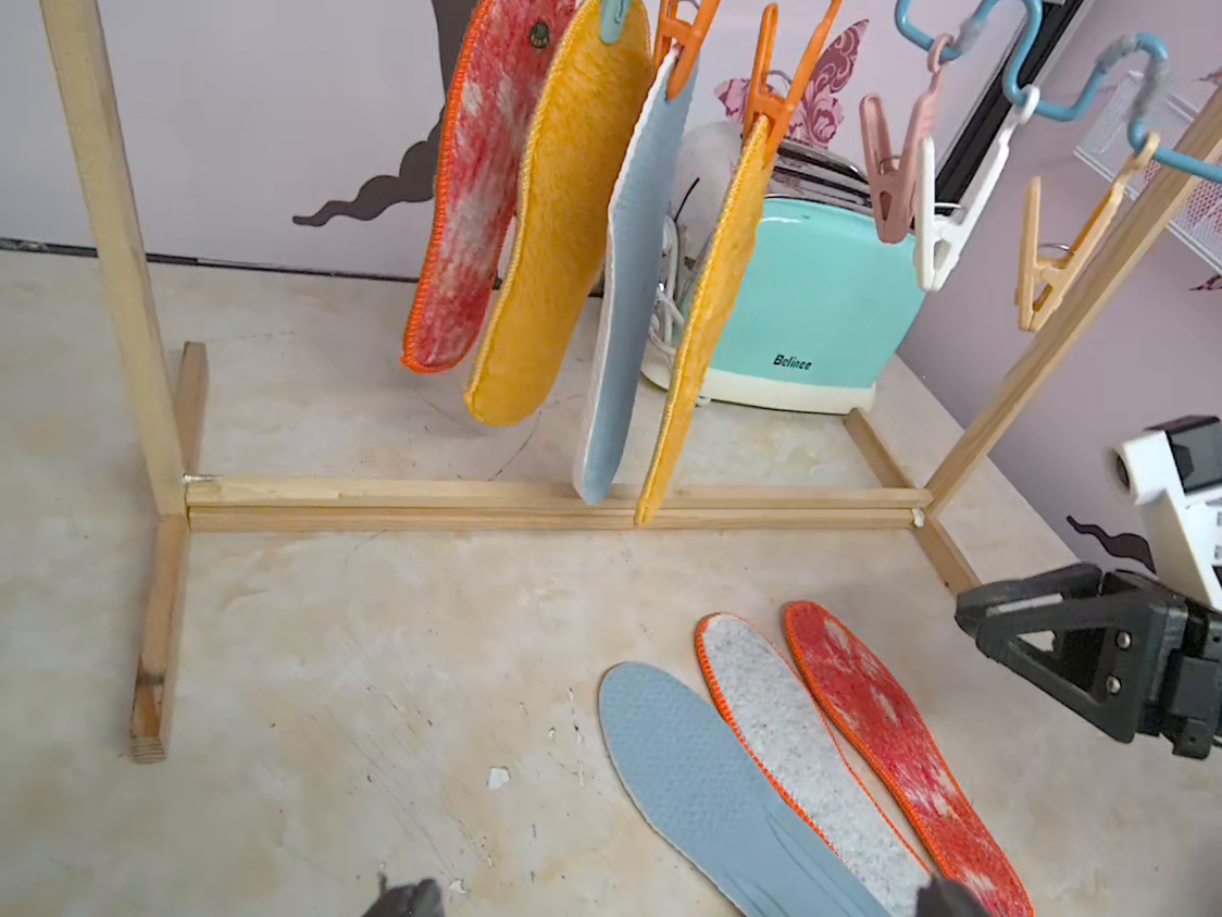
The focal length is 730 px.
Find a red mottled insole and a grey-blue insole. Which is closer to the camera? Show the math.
Red mottled insole: pixel (848, 679), depth ≈ 53.4 cm
Grey-blue insole: pixel (696, 782), depth ≈ 43.3 cm
Comparison: 43.3 < 53.4
Answer: grey-blue insole
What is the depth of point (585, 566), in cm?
51.8
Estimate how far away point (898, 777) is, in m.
0.49
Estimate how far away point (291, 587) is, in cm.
42.1
